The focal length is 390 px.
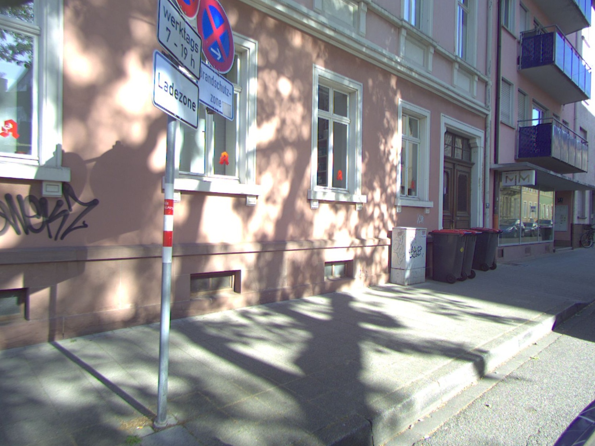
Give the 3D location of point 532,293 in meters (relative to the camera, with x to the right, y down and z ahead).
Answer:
(4.22, 1.23, 7.36)

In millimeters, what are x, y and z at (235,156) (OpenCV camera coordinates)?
(-910, -931, 5647)

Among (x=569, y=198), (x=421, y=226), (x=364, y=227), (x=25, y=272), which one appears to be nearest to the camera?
(x=25, y=272)

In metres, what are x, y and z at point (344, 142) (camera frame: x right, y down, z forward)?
(0.86, -1.44, 7.41)

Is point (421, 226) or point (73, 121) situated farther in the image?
point (421, 226)

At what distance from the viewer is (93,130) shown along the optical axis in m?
4.04

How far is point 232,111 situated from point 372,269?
16.8ft

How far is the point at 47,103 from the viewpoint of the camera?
3744mm

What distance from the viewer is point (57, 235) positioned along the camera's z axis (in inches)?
149

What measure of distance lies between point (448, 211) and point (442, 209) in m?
0.79

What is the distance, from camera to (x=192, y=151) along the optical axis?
5504 millimetres

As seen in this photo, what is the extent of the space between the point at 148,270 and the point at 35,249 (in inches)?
45.8

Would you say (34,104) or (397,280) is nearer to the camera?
(34,104)

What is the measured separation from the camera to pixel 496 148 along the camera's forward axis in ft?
38.5

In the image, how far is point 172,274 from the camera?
460 centimetres

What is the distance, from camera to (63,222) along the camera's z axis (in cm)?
382

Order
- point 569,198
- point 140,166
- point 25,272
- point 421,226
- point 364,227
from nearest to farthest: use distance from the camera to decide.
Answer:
point 25,272 → point 140,166 → point 364,227 → point 421,226 → point 569,198

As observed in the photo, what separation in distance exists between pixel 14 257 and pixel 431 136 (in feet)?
27.1

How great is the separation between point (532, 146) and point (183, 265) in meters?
12.2

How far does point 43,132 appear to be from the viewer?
3.75m

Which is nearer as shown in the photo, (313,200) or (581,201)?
(313,200)

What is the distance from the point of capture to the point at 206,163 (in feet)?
16.9

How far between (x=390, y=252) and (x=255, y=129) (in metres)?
3.82
